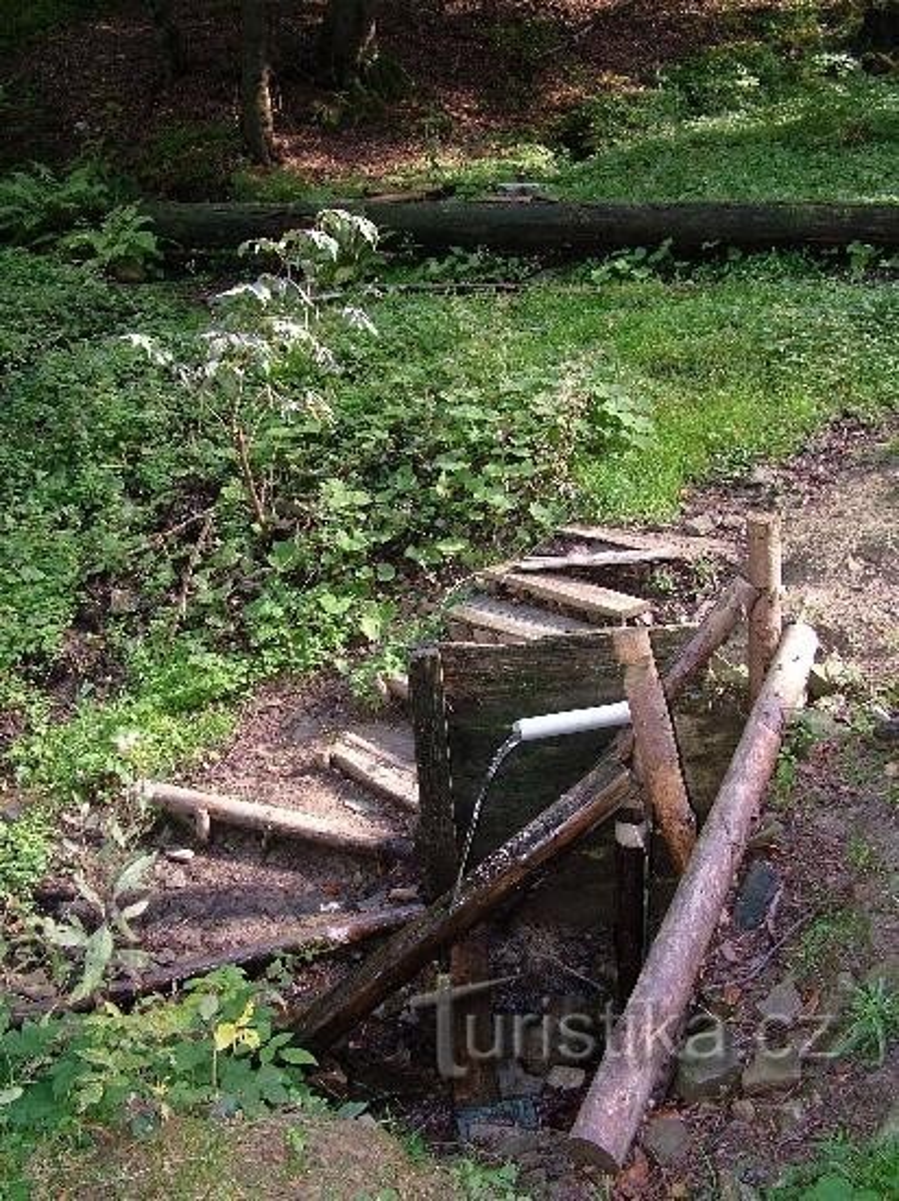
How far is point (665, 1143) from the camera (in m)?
4.215
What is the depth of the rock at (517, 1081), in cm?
623.4
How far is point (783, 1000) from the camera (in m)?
4.570
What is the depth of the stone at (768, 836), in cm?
529.7
